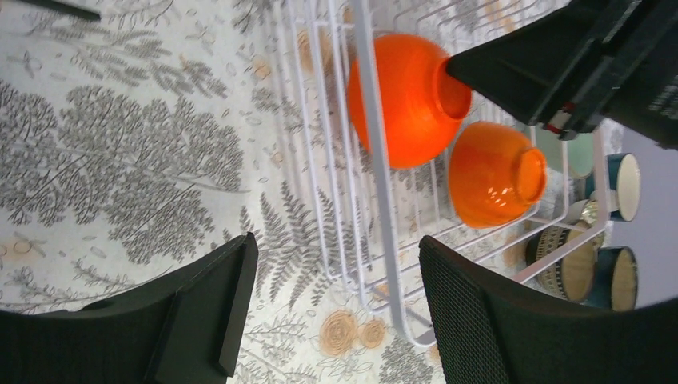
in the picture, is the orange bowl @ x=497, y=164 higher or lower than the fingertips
Higher.
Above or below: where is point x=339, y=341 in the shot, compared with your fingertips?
Below.
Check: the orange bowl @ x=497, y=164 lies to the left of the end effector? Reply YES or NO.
NO.
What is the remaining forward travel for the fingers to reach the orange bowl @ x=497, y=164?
15.4cm.
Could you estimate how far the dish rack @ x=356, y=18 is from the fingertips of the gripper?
10.4cm.
